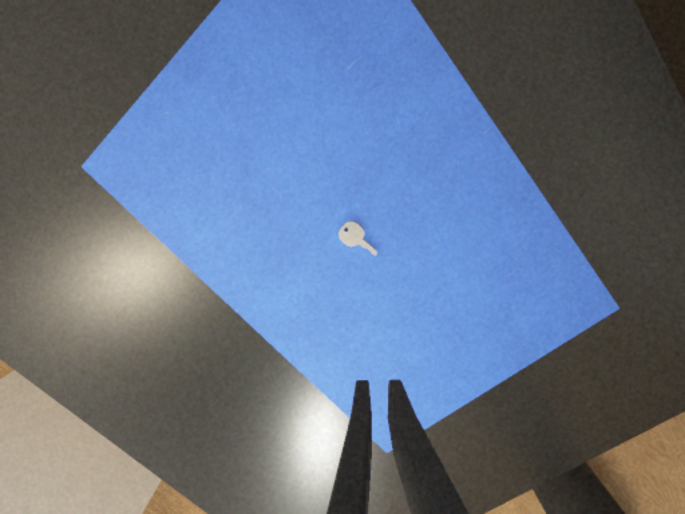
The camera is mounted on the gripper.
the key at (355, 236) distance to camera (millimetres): 300
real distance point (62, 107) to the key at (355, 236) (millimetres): 280
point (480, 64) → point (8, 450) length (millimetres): 1736
